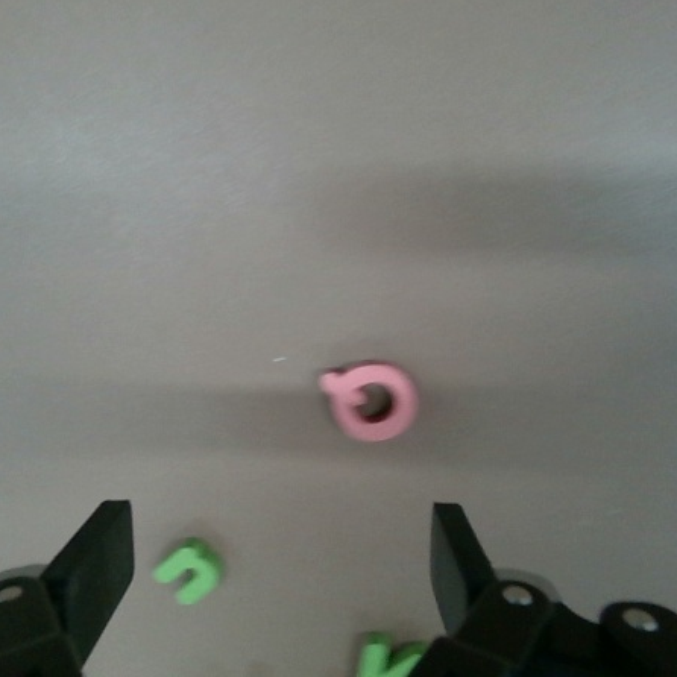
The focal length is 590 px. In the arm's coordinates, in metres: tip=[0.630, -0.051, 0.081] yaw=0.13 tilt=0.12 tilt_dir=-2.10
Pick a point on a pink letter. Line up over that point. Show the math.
Pink letter: pixel (371, 403)
Where the gripper would land: (308, 428)
Gap right in the picture ≈ 0.027 m
Gap up in the picture ≈ 0.012 m
Picture right, in the arm's axes = (cos(yaw), sin(yaw)) = (cos(0.13), sin(0.13)) = (0.992, 0.130)
Picture up, in the arm's axes = (-sin(yaw), cos(yaw)) = (-0.130, 0.992)
Move = gap right × picture right + gap up × picture up = 0.027 × (0.992, 0.130) + 0.012 × (-0.130, 0.992) = (0.025, 0.015) m
New position = tip + move = (0.630, -0.051) + (0.025, 0.015) = (0.655, -0.036) m
Distance to move = √(0.025² + 0.015²) = 0.029 m
Already lined up (within 0.02 m)? 0.029 ≥ 0.02, so no
